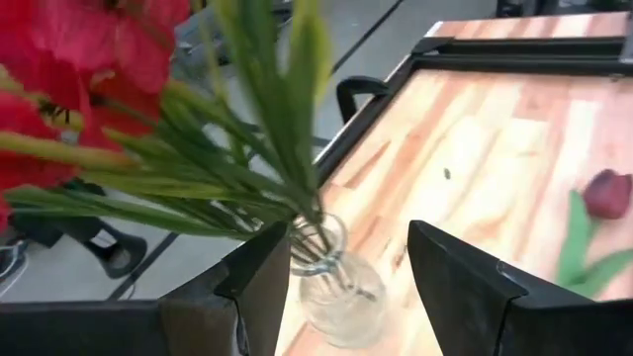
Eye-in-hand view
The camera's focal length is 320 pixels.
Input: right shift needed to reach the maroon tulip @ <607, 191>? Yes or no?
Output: Yes
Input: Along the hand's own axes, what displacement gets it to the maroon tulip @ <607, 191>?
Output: Right: 24.4 cm, down: 4.9 cm, forward: 16.5 cm
